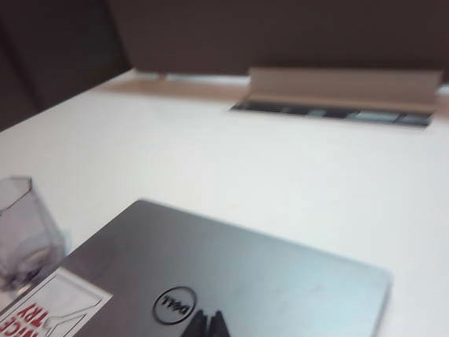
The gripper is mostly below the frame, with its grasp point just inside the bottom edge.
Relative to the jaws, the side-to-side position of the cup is 22.8 cm left.
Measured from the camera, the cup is 37.0 cm away.
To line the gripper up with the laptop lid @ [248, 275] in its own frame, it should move 0.9 cm right and 16.7 cm down.
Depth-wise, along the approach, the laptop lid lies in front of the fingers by 18.2 cm.
